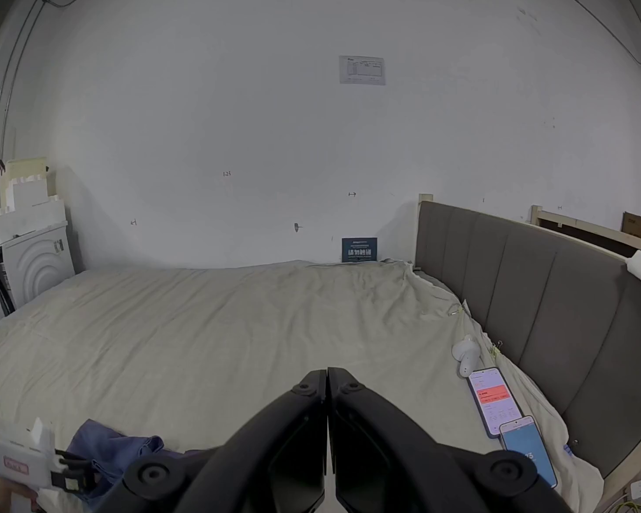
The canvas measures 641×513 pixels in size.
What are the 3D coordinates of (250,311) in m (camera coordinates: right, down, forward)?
(-0.218, 0.169, 0.735)

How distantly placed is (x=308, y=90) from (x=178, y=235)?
3.280ft

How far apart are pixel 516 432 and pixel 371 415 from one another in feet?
1.43

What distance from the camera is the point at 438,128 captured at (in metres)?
1.06

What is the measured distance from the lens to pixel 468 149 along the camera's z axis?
1.08 m

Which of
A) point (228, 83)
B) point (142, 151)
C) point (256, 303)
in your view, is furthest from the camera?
point (142, 151)

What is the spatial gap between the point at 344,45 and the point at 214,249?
1241 millimetres

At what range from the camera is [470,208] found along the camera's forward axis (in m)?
1.16

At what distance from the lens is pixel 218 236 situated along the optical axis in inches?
47.88

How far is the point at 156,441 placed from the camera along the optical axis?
0.864ft

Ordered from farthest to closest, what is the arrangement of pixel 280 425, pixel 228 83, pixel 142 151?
pixel 142 151, pixel 228 83, pixel 280 425

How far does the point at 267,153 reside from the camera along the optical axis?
1110 mm

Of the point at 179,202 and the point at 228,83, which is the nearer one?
the point at 228,83

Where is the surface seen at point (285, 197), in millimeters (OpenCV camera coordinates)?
(-167, -285, 1168)

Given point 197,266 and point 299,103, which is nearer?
point 299,103

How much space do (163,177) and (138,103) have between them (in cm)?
50.6

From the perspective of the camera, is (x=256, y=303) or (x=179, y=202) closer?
(x=256, y=303)

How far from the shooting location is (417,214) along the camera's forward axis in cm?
117.4

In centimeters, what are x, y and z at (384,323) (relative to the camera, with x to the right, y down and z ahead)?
(17.1, 17.9, 63.8)

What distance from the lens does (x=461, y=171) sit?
1.11 meters

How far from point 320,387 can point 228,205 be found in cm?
121.9

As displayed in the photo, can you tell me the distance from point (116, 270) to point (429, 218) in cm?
169.3

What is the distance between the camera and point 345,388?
0.08m
